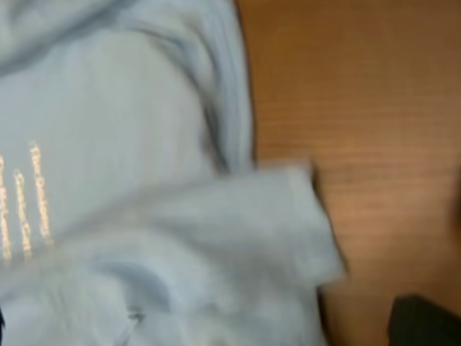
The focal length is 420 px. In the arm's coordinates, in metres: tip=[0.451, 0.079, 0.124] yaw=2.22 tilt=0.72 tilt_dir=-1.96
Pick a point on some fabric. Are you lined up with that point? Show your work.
Fabric: at (156, 267)
Where the gripper would land if lowered straight down: (300, 272)
Offset right in the picture ≈ -0.084 m
Offset up in the picture ≈ 0.000 m
Picture right, in the arm's axes = (cos(yaw), sin(yaw)) = (cos(2.22), sin(2.22)) = (-0.605, 0.797)
Picture up, in the arm's axes = (-sin(yaw), cos(yaw)) = (-0.797, -0.605)
Move = offset right · picture right + offset up · picture up = -0.084 · (-0.605, 0.797) + 0.000 · (-0.797, -0.605) = (0.051, -0.067) m
Target = tip + move = (0.451, 0.079) + (0.051, -0.067) = (0.502, 0.012) m
Distance to move = √(0.051² + (-0.067)²) = 0.084 m
Lined up (within 0.02 m)? 0.084 ≥ 0.02, so no
